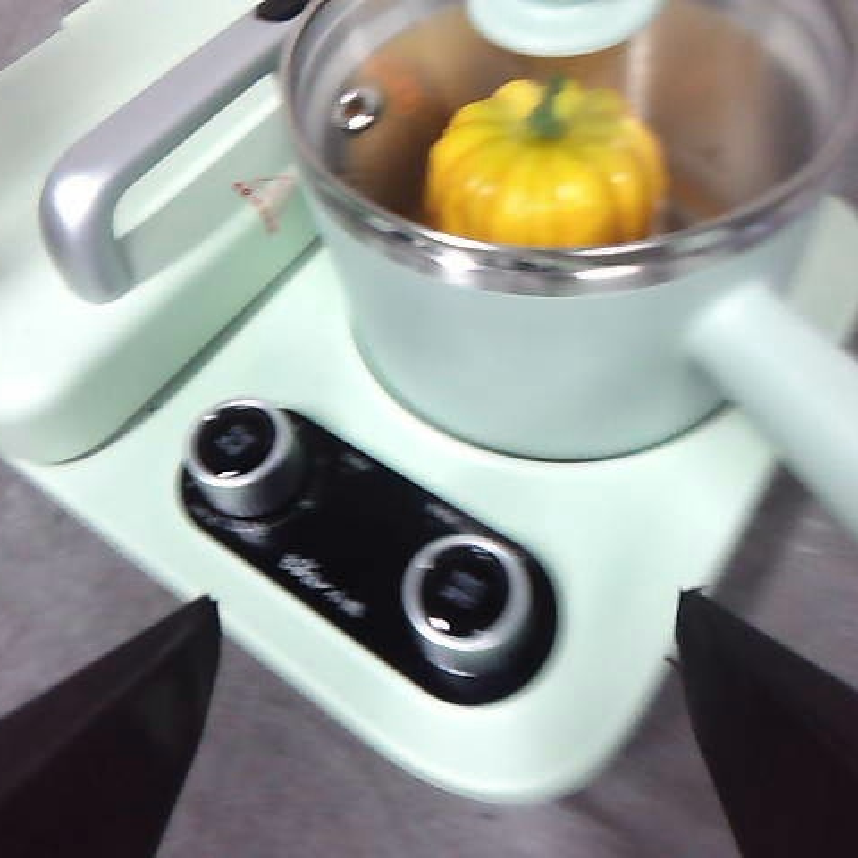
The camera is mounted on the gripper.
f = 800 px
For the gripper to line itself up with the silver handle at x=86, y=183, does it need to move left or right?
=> left
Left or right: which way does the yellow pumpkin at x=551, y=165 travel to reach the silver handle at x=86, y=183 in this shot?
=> left
